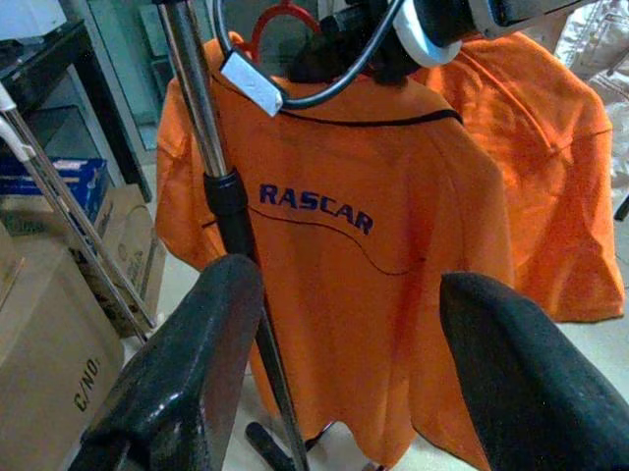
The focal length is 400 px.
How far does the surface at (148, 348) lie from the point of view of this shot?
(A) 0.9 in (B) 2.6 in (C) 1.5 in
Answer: B
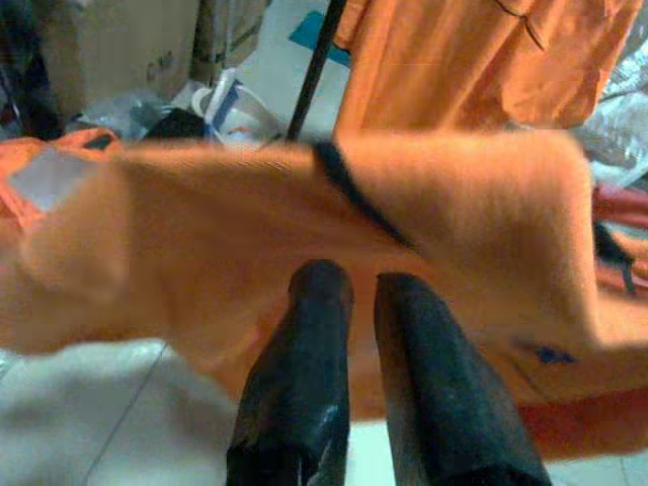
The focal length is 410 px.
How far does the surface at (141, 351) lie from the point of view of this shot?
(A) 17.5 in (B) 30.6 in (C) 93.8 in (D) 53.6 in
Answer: B
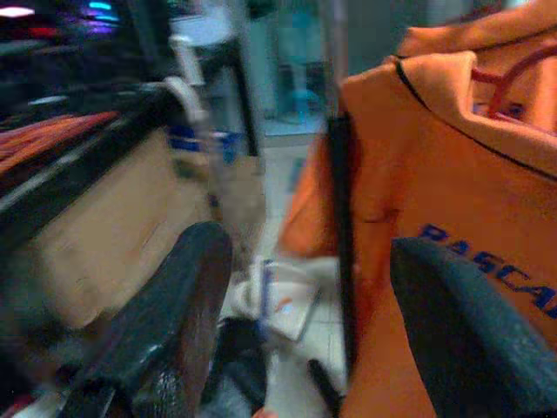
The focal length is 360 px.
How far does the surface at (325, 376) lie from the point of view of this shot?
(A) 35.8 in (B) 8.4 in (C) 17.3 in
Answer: A
